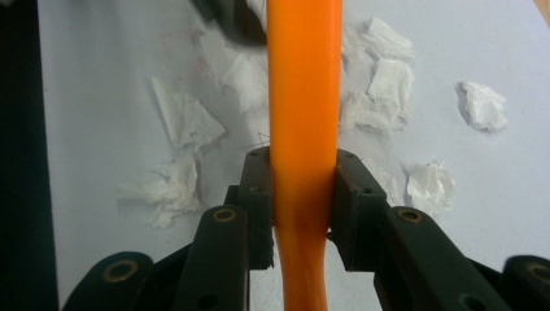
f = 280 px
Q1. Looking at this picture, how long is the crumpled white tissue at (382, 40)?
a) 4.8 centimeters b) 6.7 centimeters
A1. a

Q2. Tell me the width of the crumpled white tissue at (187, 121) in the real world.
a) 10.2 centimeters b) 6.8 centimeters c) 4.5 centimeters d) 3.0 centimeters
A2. d

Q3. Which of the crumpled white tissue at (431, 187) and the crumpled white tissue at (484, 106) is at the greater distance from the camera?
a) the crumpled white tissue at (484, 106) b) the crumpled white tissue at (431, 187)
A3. a

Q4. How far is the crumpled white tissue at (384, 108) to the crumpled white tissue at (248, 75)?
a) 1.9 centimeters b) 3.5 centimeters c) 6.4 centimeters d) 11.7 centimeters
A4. d

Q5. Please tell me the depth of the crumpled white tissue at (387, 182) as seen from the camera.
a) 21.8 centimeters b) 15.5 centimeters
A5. a

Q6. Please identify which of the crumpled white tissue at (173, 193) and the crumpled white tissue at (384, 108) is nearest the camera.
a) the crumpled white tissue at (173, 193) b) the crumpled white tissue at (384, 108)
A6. a

